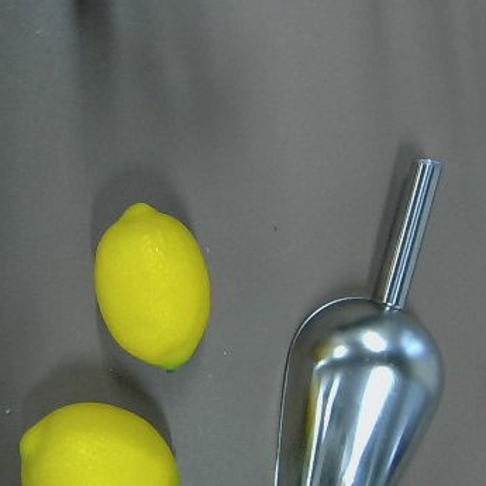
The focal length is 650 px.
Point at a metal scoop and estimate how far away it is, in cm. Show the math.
Position in the image: (361, 390)
Endpoints: (302, 326), (430, 337)
Apparent size = √((430 − 302)² + (337 − 326)²) = 128 px
Physical size ≈ 7.6 cm
Distance from the camera = focal length × physical size / apparent size = 650 × 7.6 / 128 = 38.6 cm
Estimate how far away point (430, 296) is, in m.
0.419
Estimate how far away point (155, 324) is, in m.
0.343
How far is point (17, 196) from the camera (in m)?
0.402
